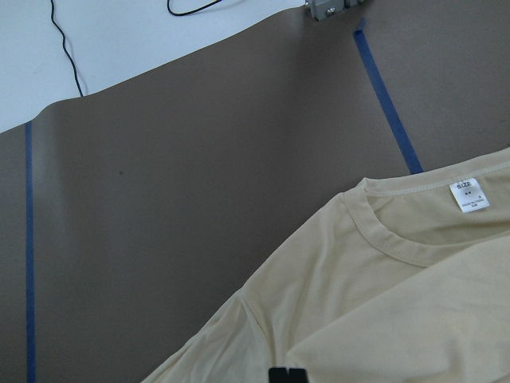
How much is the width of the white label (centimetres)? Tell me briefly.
Best guess: 2.1 centimeters.

